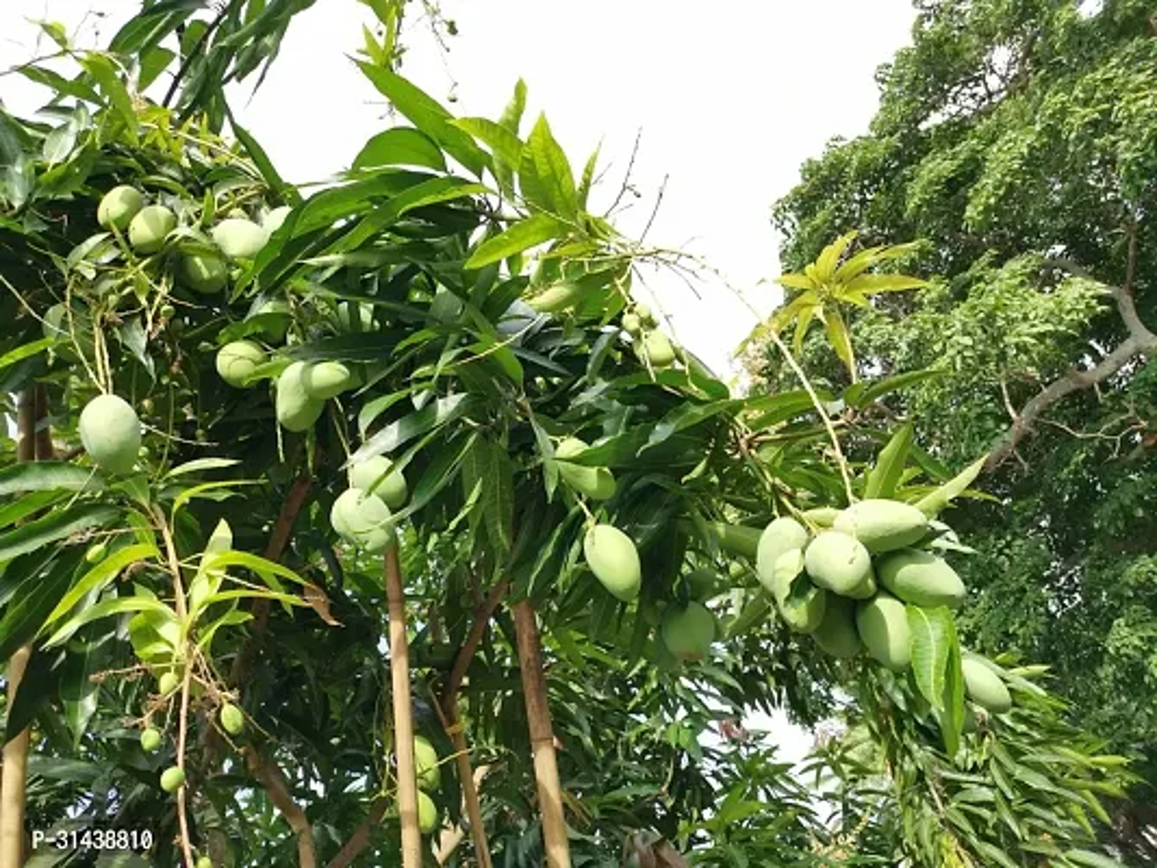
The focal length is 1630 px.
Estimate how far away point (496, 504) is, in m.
2.036
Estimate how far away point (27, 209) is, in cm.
218.4
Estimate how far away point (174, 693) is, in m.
1.867
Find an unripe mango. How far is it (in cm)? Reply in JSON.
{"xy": [882, 524], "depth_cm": 178.1}
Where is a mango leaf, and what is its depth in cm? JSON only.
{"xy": [951, 695], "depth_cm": 181.9}
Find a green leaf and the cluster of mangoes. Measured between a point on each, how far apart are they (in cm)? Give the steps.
Green leaf: pixel (107, 613), depth: about 189.7 cm
Cluster of mangoes: pixel (867, 586), depth: about 178.9 cm
Difference in the image plane: about 86.9 cm
Depth difference = 189.7 - 178.9 = 10.8 cm
Total distance = sqrt(difference in the image plane^2 + depth difference^2) = sqrt(86.9^2 + 10.8^2) = 87.6 cm
